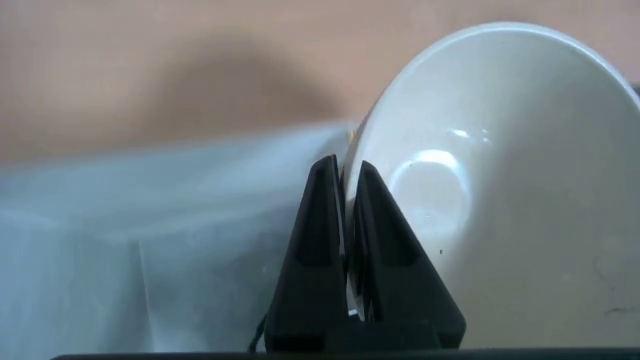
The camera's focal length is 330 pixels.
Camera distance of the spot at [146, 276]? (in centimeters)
~88.9 cm.

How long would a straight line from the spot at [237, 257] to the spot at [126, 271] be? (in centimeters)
~28.7 cm.

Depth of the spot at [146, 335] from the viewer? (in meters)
~0.848 m.

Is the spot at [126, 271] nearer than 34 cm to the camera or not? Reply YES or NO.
NO.

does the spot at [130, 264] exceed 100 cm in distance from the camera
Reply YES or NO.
NO.

